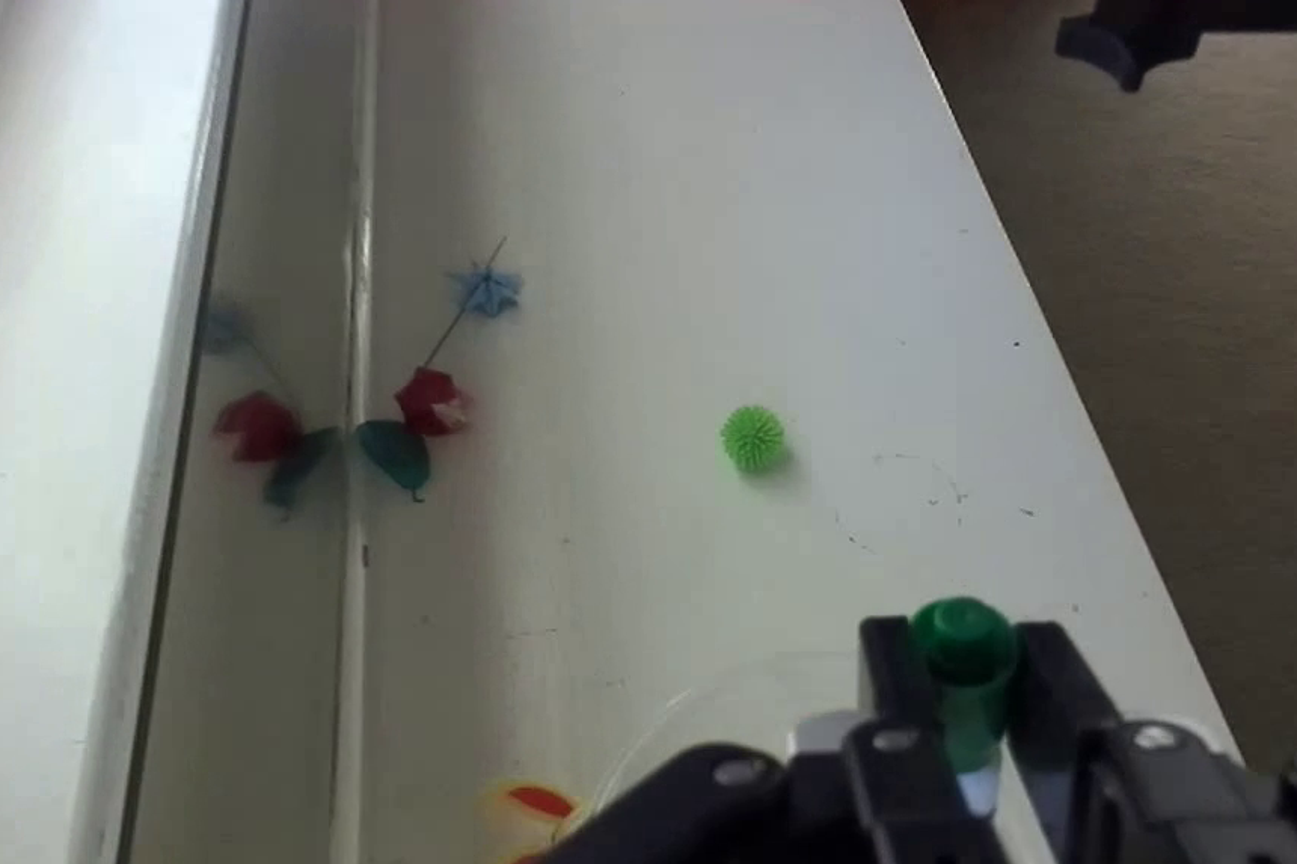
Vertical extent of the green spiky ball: 2.8 cm
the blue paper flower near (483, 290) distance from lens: 74.7 cm
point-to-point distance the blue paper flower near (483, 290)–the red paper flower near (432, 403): 11.7 cm
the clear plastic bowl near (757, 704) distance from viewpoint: 57.8 cm
